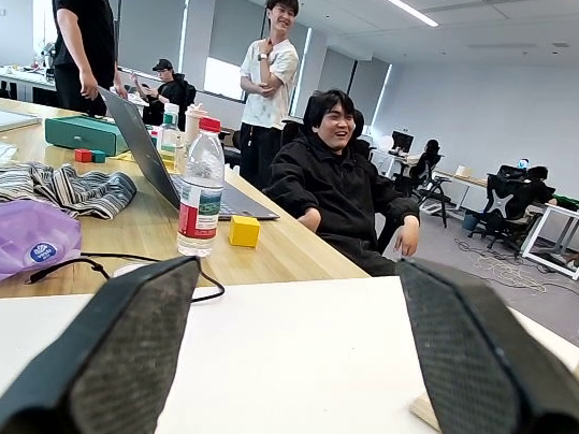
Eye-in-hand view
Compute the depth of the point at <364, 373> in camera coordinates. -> ~0.358 meters.
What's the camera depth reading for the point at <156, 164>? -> ~0.694 meters.
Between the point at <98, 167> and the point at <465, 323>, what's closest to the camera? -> The point at <465, 323>.
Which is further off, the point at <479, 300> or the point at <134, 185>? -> The point at <134, 185>.
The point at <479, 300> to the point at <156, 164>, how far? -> ~0.717 meters.
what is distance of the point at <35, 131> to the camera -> ~1.112 meters.
